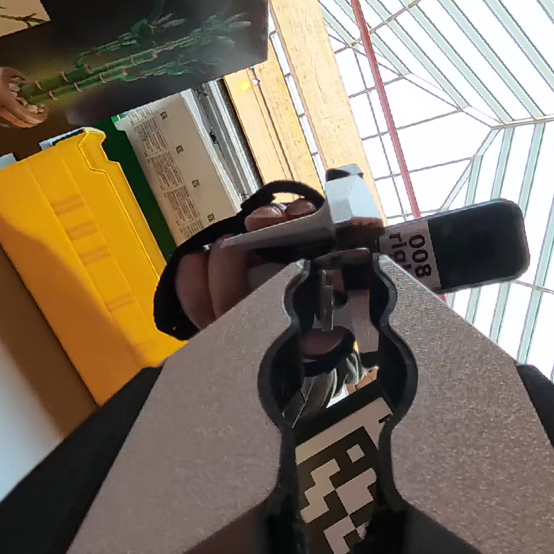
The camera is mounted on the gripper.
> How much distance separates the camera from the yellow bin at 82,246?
19.0 in
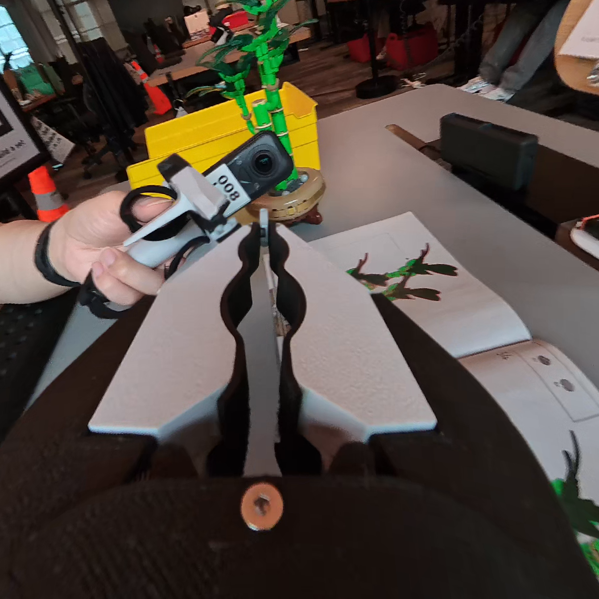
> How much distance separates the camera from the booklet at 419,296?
12.4 in
